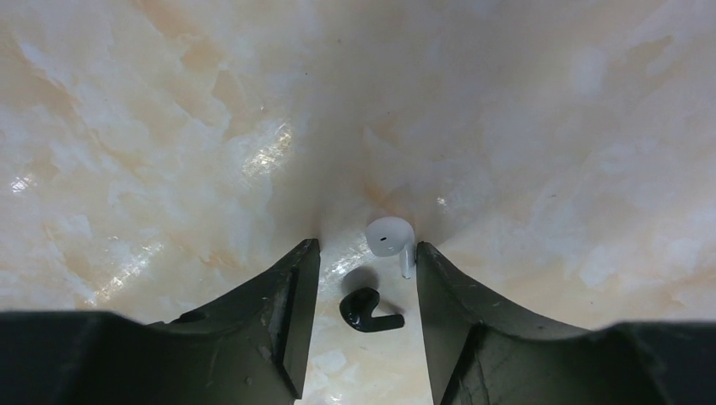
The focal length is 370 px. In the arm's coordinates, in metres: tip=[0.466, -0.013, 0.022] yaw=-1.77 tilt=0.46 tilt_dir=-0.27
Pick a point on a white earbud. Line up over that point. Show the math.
White earbud: pixel (388, 231)
Spot straight below the gripper: (363, 244)
Error right in the image: about 0.011 m
Error up in the image: about 0.006 m
Image right, in the arm's axes = (cos(yaw), sin(yaw)) = (cos(-1.77), sin(-1.77)) = (-0.198, -0.980)
Image up, in the arm's axes = (-sin(yaw), cos(yaw)) = (0.980, -0.198)
Move = error right * image right + error up * image up = 0.011 * (-0.198, -0.980) + 0.006 * (0.980, -0.198) = (0.004, -0.012) m
New position = tip + move = (0.466, -0.013) + (0.004, -0.012) = (0.470, -0.025) m
Distance to move = sqrt(0.004^2 + (-0.012)^2) = 0.013 m
Lined up before the move (within 0.02 m)? 0.013 < 0.02, so yes
